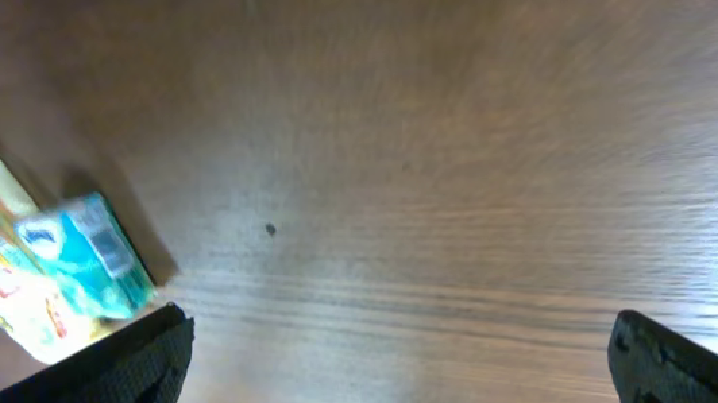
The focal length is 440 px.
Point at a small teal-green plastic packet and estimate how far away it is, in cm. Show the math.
Pixel: (73, 237)
Endpoints: (55, 207), (119, 319)
Size in the image = √((119 − 55)² + (319 − 207)²) = 129 px
Actual size ≈ 7.6 cm
Distance = focal length × actual size ÷ size in the image = 440 × 7.6 ÷ 129 = 25.9 cm
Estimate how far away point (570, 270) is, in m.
0.173
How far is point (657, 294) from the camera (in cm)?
16.4
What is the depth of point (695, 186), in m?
0.144
